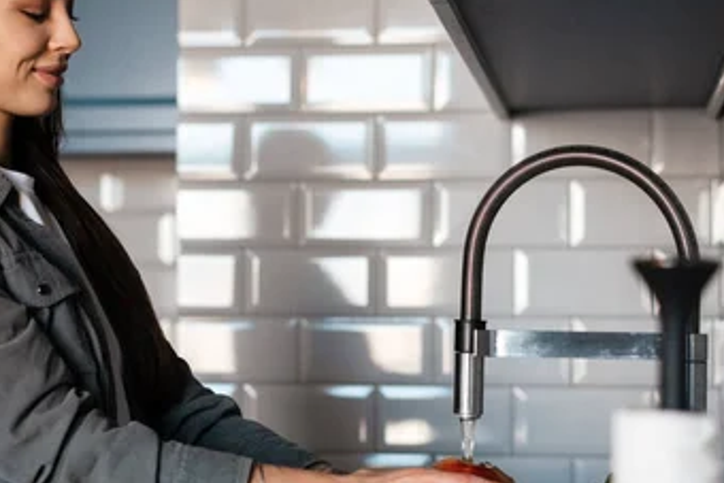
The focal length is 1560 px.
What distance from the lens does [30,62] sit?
5.52ft

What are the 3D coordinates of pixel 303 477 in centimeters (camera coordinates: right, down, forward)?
(-5, 20, 134)

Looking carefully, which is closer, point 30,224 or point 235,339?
point 30,224

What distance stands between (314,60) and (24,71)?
27.9 inches

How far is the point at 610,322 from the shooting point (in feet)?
7.42

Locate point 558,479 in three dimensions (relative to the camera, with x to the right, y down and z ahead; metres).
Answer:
(0.28, 0.34, 2.25)

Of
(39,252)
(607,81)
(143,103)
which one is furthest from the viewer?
(143,103)

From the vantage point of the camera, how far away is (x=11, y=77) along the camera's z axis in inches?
65.7

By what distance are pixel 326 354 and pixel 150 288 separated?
2.96 feet

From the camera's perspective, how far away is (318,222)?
231 cm

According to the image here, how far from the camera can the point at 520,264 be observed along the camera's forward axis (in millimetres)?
2285

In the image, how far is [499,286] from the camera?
2.28 metres

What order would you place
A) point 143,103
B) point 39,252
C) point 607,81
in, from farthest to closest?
point 143,103 > point 607,81 > point 39,252

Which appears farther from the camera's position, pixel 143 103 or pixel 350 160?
pixel 143 103

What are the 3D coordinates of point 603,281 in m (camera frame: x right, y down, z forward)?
(0.35, 0.06, 2.27)

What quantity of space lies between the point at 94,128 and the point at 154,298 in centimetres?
45

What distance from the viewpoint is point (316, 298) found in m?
2.31

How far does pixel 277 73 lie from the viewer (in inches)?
91.1

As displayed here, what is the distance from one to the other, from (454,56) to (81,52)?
816 mm

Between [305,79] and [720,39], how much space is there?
80cm

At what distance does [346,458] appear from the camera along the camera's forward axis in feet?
7.52

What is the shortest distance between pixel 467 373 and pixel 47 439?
1.27 ft

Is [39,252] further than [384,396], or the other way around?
[384,396]
